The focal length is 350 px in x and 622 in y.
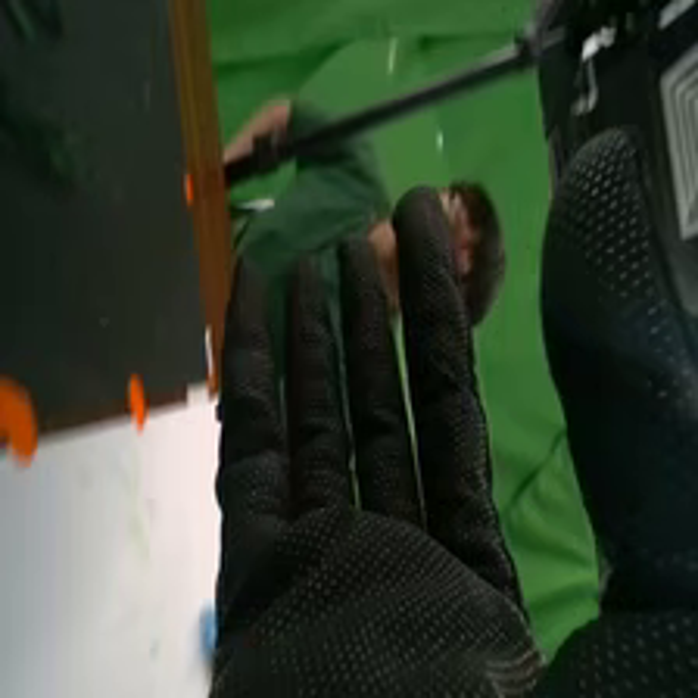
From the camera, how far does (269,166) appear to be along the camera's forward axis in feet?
1.665

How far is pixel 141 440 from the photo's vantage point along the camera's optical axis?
23.3 cm

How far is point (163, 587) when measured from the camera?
237 mm

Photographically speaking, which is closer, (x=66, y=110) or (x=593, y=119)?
(x=66, y=110)

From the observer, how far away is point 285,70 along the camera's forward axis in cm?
141.4

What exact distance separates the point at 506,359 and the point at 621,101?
1453 millimetres

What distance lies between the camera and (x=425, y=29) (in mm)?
1428

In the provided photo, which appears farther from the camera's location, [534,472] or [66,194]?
[534,472]

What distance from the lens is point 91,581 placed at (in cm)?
18.0

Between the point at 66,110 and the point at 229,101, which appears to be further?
the point at 229,101

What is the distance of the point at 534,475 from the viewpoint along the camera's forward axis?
1.375 m

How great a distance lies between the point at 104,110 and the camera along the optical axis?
0.239m

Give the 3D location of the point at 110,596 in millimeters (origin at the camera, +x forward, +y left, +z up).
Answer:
(191, 133, -77)

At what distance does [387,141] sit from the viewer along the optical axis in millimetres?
1435

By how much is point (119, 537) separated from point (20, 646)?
0.200 ft

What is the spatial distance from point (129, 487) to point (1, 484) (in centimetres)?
7.4

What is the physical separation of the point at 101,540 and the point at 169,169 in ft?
0.674

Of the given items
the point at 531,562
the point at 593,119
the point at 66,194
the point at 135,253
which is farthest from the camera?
the point at 593,119

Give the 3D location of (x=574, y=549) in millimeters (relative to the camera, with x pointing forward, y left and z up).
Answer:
(1360, -867, -446)

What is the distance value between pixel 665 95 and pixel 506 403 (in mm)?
1206

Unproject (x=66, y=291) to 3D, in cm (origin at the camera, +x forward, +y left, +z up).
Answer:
(18.9, 15.4, 1.7)

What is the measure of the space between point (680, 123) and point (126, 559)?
2246 millimetres

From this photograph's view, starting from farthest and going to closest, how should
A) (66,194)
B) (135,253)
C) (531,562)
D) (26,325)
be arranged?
(531,562)
(135,253)
(66,194)
(26,325)
